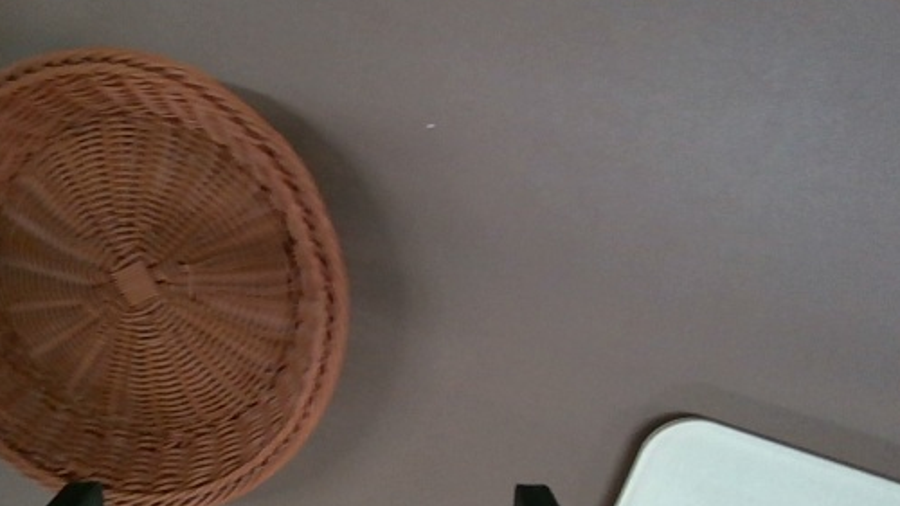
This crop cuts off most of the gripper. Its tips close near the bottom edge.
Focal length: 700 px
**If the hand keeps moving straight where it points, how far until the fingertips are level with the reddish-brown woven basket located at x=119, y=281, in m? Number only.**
0.301

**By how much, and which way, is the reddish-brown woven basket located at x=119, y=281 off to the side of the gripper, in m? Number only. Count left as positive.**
0.149

